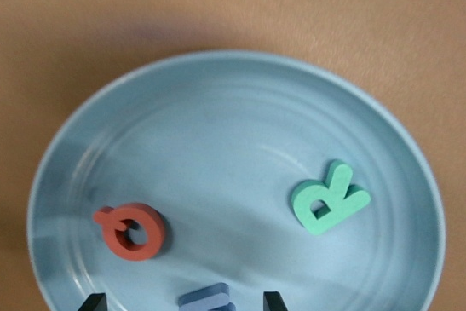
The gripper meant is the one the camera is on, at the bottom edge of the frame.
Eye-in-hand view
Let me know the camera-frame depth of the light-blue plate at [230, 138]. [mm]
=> 158 mm.
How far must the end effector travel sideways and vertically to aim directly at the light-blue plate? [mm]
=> Right 22 mm and up 81 mm.
